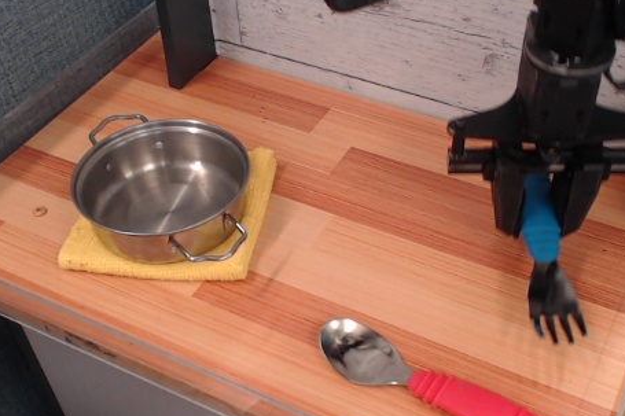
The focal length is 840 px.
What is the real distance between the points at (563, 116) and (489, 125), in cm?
3.7
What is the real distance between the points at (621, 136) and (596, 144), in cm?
1.4
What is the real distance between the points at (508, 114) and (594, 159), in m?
0.048
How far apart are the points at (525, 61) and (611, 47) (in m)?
0.047
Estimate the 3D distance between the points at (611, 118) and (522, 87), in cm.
4.7
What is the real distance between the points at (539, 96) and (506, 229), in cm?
8.5
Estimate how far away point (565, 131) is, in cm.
40.0
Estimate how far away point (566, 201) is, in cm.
44.2
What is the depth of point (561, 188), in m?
0.454
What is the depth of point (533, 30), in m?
0.388
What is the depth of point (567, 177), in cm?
44.2
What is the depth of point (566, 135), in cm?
40.2
